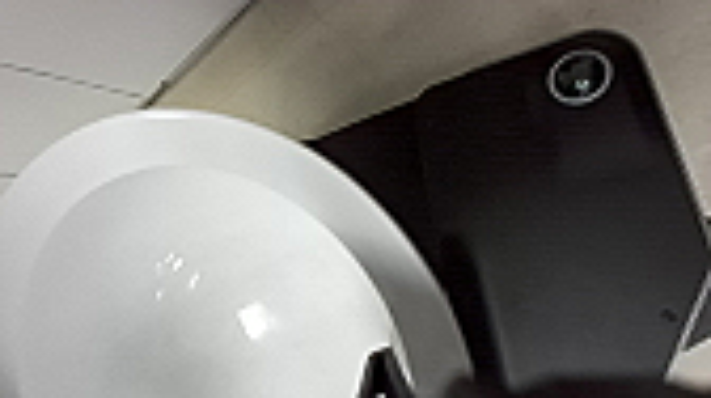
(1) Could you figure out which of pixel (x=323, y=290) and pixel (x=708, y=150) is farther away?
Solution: pixel (x=708, y=150)
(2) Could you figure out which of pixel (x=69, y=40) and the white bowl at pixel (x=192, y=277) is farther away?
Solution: pixel (x=69, y=40)
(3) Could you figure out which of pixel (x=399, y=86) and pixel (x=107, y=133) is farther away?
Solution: pixel (x=399, y=86)
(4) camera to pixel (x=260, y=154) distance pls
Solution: ~6.6 inches
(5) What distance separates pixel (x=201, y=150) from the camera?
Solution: ~6.8 inches
